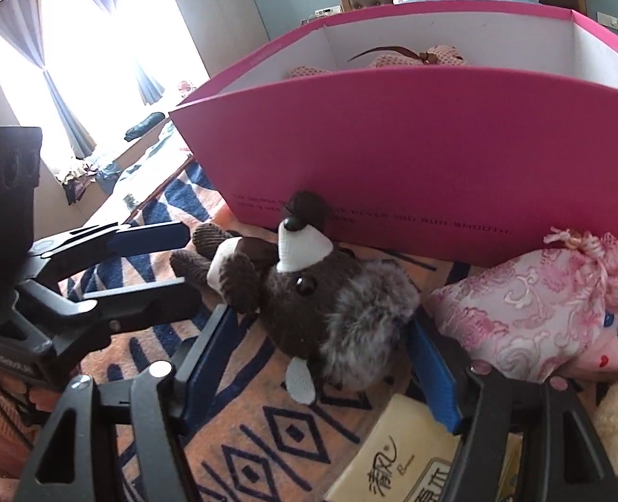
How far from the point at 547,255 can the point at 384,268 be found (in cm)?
6.8

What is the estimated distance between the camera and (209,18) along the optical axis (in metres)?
1.788

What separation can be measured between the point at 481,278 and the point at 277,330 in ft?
0.284

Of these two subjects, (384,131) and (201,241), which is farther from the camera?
(201,241)

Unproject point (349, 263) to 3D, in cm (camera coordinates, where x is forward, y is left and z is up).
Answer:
(11.2, -1.6, -0.5)

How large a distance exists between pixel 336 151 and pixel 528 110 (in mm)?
83

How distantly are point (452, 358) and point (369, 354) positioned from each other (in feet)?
0.091

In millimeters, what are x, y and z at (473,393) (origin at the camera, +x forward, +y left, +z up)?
(65, -45, -40)

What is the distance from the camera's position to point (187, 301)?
0.115 metres

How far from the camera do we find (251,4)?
200.4 cm

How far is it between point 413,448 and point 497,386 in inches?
1.60

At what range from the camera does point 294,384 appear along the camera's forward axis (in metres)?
0.108

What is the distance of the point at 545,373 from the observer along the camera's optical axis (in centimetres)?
6.6

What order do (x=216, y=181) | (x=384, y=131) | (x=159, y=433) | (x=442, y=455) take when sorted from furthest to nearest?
1. (x=216, y=181)
2. (x=384, y=131)
3. (x=442, y=455)
4. (x=159, y=433)

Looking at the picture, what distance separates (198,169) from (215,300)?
201 millimetres

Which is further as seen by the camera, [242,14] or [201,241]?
[242,14]

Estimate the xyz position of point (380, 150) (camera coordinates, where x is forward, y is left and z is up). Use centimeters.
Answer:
(11.3, -2.9, 4.1)

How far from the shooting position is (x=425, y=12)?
0.677 feet

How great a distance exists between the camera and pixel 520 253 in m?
0.117

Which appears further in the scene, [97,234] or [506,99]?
[97,234]

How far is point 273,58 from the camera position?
0.226 metres

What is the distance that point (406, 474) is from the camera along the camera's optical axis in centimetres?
7.6

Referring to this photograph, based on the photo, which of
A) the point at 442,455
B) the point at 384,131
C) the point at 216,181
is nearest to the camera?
the point at 442,455
